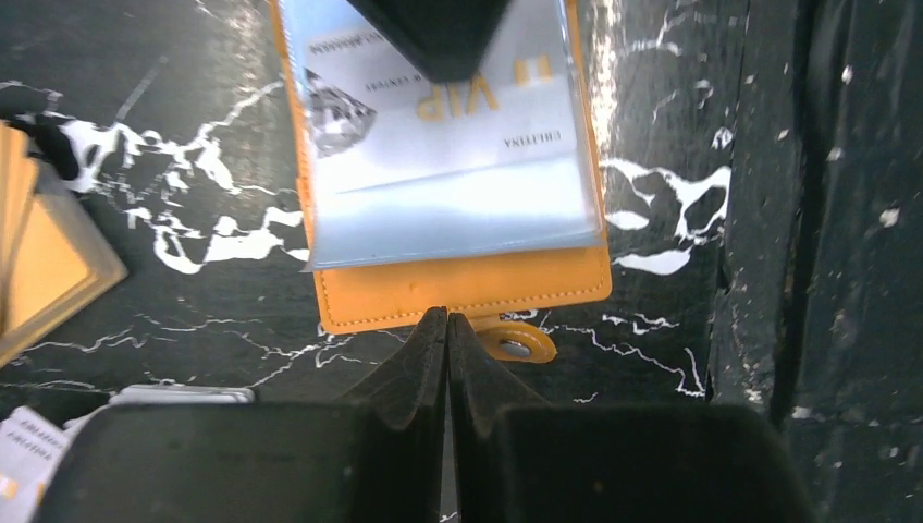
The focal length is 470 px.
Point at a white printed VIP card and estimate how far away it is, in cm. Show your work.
Location: (402, 130)
Edge pixels: (306, 110), (570, 77)
Apparent span = √((570 − 306)² + (110 − 77)²) = 266 px
Actual span ≈ 8.9 cm
Depth = focal length × actual span ÷ apparent span = 470 × 8.9 ÷ 266 = 15.7 cm
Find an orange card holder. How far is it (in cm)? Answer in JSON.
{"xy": [379, 296], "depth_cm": 17.4}
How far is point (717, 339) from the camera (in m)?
0.179
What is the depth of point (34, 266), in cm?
17.3
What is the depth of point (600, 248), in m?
0.168
